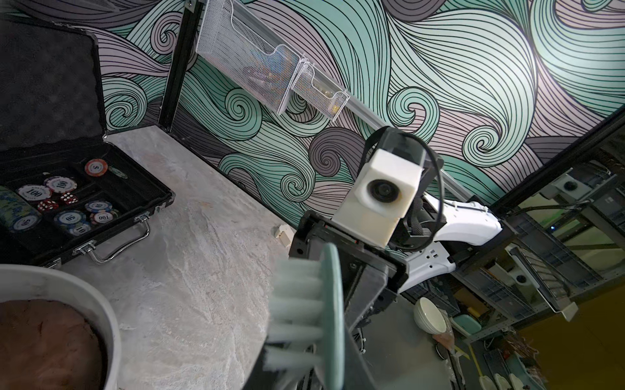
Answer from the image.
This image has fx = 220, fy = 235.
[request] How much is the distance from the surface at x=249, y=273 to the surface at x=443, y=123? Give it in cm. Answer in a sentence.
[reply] A string stretched from the surface at x=249, y=273 to the surface at x=443, y=123 would measure 64.9 centimetres.
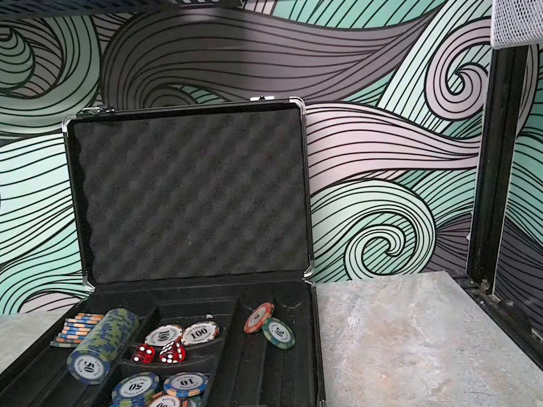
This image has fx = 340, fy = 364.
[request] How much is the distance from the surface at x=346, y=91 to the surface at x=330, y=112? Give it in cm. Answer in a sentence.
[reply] A string stretched from the surface at x=346, y=91 to the surface at x=330, y=112 would measure 3.3 centimetres.
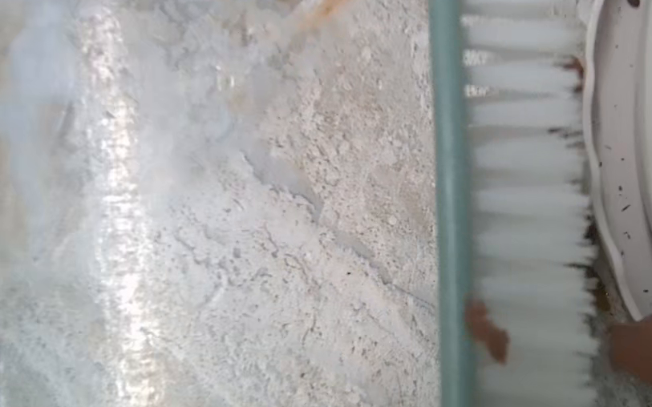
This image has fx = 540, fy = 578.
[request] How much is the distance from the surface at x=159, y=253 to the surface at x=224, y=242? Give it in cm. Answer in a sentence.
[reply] A string stretched from the surface at x=159, y=253 to the surface at x=224, y=242 would measure 1.5 centimetres.
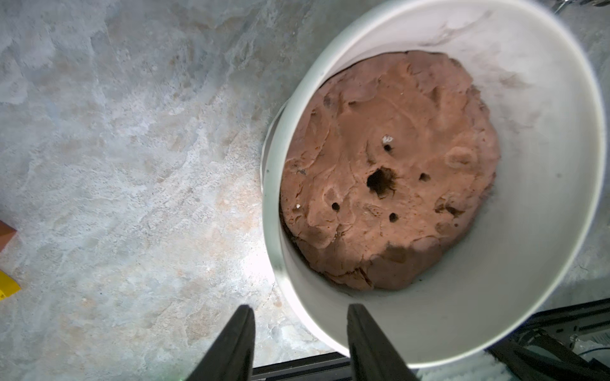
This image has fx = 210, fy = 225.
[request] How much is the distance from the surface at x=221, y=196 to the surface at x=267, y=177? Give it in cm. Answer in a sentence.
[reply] A string stretched from the surface at x=221, y=196 to the surface at x=267, y=177 would measure 18.3 centimetres.
